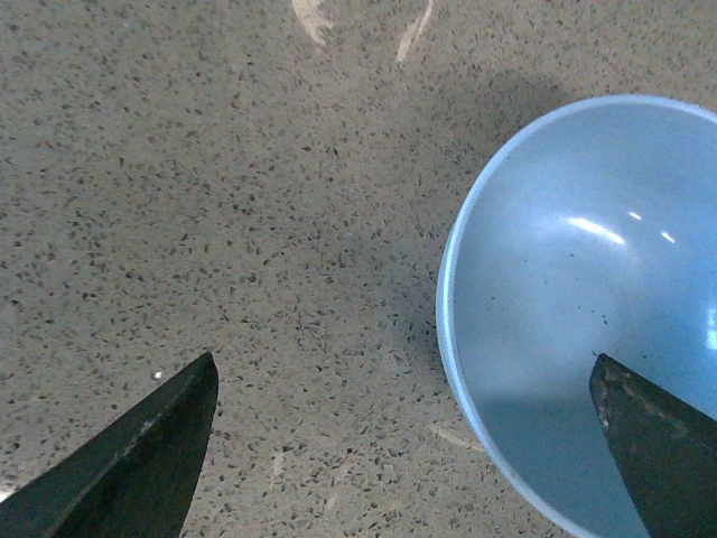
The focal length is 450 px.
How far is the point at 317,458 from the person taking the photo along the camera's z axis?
0.162 metres

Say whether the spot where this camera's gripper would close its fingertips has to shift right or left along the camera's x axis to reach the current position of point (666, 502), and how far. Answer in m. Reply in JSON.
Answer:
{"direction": "right", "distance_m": 0.046}

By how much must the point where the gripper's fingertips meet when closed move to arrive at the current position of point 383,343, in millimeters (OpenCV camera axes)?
(1, 5, 70)

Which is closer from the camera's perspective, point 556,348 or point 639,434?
point 639,434

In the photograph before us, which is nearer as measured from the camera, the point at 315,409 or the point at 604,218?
the point at 315,409

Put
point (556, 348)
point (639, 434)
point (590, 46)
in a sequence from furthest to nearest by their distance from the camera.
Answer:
point (590, 46)
point (556, 348)
point (639, 434)

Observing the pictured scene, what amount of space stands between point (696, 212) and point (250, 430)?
0.188m

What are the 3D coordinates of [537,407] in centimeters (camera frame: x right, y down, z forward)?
(6.9, 5.1, 17.3)

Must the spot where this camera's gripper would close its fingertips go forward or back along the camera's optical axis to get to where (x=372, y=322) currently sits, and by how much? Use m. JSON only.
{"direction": "forward", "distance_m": 0.070}

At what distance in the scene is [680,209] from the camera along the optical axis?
0.175m

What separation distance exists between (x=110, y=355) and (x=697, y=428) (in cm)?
16.7

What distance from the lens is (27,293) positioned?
156 millimetres

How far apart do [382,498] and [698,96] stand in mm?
232

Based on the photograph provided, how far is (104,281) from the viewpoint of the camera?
0.161 meters

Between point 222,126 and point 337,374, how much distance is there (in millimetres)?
107

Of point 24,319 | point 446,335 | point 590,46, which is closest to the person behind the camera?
point 446,335

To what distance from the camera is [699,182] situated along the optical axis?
0.161 m

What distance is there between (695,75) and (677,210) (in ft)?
0.286

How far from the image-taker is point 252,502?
0.156 m

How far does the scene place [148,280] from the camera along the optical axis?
0.163m

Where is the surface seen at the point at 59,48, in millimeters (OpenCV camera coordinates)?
(-115, -88, 171)

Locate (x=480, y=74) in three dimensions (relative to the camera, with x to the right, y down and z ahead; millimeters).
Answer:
(54, -89, 196)

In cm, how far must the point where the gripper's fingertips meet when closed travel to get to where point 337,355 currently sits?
6.9

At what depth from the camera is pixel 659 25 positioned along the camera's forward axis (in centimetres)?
21.5

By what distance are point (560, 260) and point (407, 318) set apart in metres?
0.071

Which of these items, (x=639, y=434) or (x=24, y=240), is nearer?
(x=639, y=434)

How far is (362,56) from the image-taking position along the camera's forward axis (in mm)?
189
